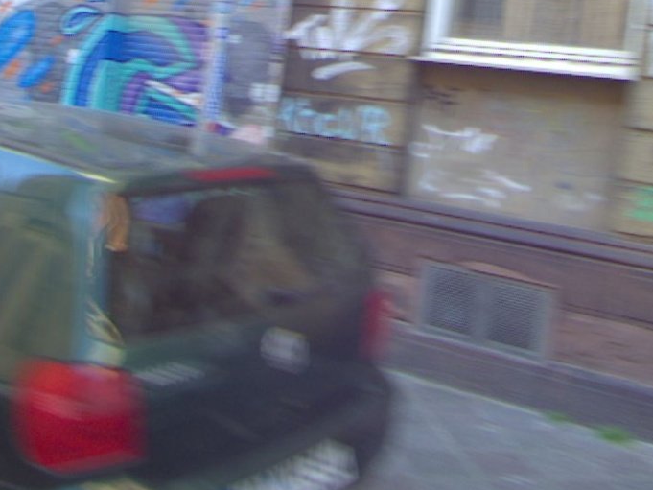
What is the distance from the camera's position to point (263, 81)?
644 centimetres

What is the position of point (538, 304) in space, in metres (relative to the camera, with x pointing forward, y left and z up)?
(5.22, -1.17, -0.31)

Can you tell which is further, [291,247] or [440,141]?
[440,141]

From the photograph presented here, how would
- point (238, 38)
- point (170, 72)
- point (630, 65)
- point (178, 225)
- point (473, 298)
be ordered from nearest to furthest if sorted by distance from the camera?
point (178, 225) → point (630, 65) → point (473, 298) → point (238, 38) → point (170, 72)

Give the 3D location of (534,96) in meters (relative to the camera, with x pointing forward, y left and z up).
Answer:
(5.37, -1.21, 0.83)

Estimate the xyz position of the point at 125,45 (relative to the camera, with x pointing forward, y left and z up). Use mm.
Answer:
(7367, 1569, 1500)

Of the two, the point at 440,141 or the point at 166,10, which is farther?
the point at 166,10

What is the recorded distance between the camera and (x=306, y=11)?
20.1 feet

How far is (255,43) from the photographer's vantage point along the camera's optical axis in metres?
6.46

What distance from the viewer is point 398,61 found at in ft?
18.8

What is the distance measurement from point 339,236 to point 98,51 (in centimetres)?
476

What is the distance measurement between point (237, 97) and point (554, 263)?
256 cm

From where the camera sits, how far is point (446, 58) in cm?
575

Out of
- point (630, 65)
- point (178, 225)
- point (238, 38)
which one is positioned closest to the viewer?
point (178, 225)

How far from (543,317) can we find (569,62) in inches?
55.7

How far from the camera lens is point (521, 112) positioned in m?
5.41

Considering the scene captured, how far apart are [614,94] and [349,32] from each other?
172cm

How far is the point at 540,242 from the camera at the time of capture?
522 centimetres

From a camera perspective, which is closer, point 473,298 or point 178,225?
point 178,225

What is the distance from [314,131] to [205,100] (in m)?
0.74

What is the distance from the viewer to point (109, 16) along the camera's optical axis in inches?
283

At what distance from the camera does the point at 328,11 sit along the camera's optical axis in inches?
235

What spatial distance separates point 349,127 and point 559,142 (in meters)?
1.35
